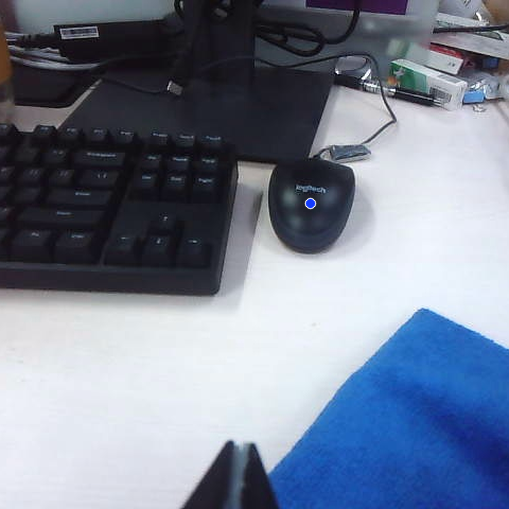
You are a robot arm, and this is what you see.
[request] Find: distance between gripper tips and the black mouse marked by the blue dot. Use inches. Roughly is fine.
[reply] 9
